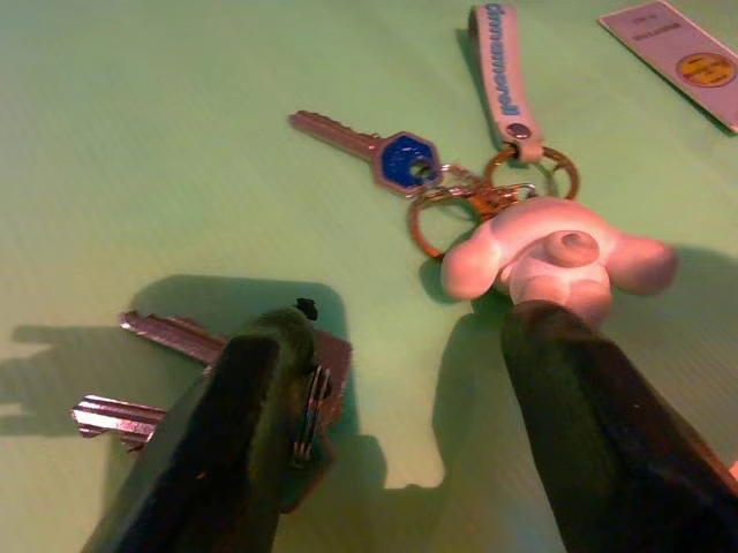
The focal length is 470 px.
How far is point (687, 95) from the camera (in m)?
0.198
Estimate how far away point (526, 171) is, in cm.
15.6
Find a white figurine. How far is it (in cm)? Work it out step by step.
Location: (547, 248)
Edge pixels: (468, 240), (671, 281)
Apparent size = √((671 − 468)² + (281 − 240)²) = 207 px
Real size ≈ 5.1 cm
Distance = focal length × real size ÷ apparent size = 470 × 5.1 ÷ 207 = 11.6 cm
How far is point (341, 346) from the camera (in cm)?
11.7
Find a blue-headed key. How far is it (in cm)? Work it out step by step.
Location: (406, 166)
Edge pixels: (293, 115), (440, 178)
Apparent size = √((440 − 293)² + (178 − 115)²) = 160 px
Real size ≈ 5.1 cm
Distance = focal length × real size ÷ apparent size = 470 × 5.1 ÷ 160 = 15.0 cm
